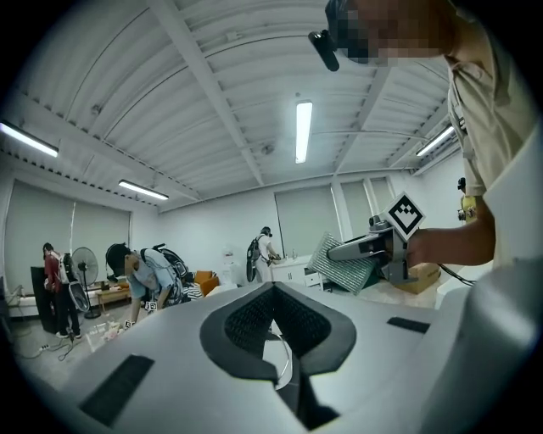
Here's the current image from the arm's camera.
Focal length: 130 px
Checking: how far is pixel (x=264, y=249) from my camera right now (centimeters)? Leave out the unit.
259.8
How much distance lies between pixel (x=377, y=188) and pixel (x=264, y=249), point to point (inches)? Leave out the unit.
142.2
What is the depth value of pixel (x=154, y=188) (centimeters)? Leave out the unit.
263.9
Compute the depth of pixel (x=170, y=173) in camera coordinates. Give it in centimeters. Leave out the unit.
225.9
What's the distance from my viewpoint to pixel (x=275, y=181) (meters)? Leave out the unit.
3.187
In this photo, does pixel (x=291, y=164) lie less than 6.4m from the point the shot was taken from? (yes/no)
yes
